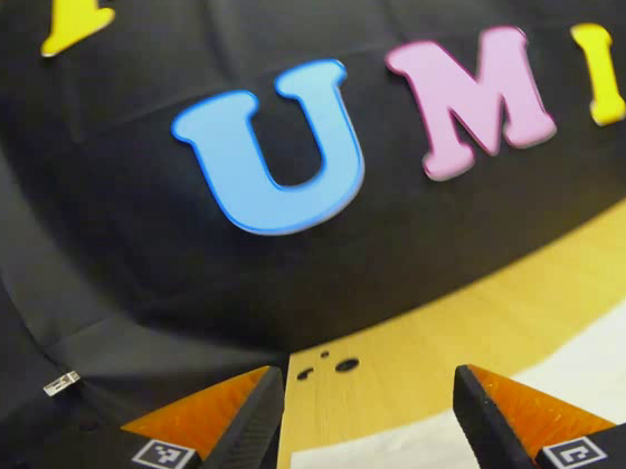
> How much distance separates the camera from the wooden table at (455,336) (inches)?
25.2 in.
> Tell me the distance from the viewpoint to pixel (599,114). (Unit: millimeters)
608 mm.
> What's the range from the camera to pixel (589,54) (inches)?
22.3 in.
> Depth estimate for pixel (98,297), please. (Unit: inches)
25.0 in.
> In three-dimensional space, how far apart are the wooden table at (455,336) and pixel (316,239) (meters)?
0.350 m.
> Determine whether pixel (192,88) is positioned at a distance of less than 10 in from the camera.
No.
